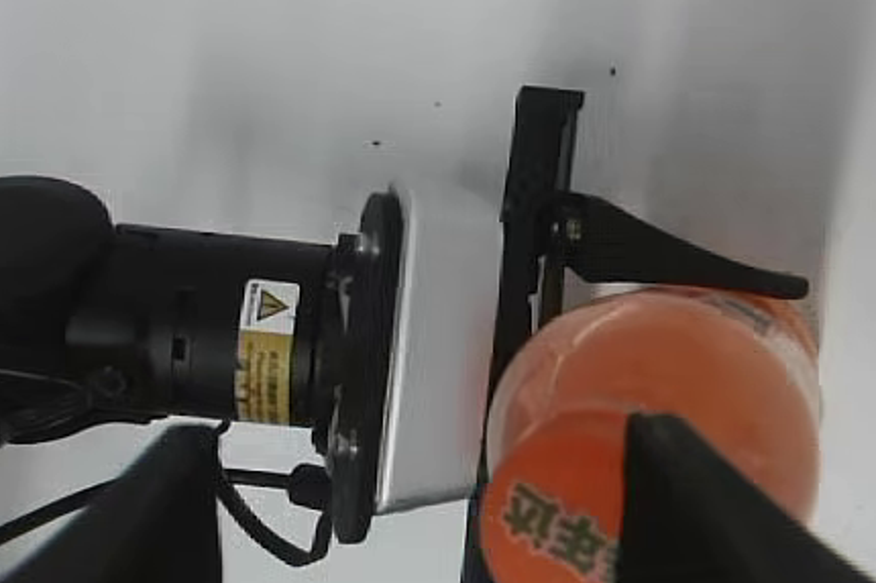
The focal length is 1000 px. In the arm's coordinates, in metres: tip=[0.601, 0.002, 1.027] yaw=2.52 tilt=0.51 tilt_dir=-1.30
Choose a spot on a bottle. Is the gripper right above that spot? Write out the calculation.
Bottle: pixel (716, 359)
Where the gripper would land: (536, 402)
Offset right in the image ≈ 0.027 m
Offset up in the image ≈ 0.006 m
Image right, in the arm's axes = (cos(yaw), sin(yaw)) = (cos(2.52), sin(2.52)) = (-0.813, 0.582)
Image up, in the arm's axes = (-sin(yaw), cos(yaw)) = (-0.582, -0.813)
Move = offset right × image right + offset up × image up = 0.027 × (-0.813, 0.582) + 0.006 × (-0.582, -0.813) = (-0.025, 0.011) m
Target = tip + move = (0.601, 0.002) + (-0.025, 0.011) = (0.576, 0.013) m
Distance to move = √((-0.025)² + 0.011²) = 0.027 m
Lined up (within 0.02 m)? 0.027 ≥ 0.02, so no
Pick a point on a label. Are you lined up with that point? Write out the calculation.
Label: pixel (267, 321)
Where the gripper would land: (536, 402)
Offset right in the image ≈ -0.095 m
Offset up in the image ≈ -0.002 m
Image right, in the arm's axes = (cos(yaw), sin(yaw)) = (cos(2.52), sin(2.52)) = (-0.813, 0.582)
Image up, in the arm's axes = (-sin(yaw), cos(yaw)) = (-0.582, -0.813)
Move = offset right × image right + offset up × image up = -0.095 × (-0.813, 0.582) + (-0.002) × (-0.582, -0.813) = (0.078, -0.054) m
Target = tip + move = (0.601, 0.002) + (0.078, -0.054) = (0.679, -0.052) m
Distance to move = √(0.078² + (-0.054)²) = 0.095 m
Lined up (within 0.02 m)? 0.095 ≥ 0.02, so no
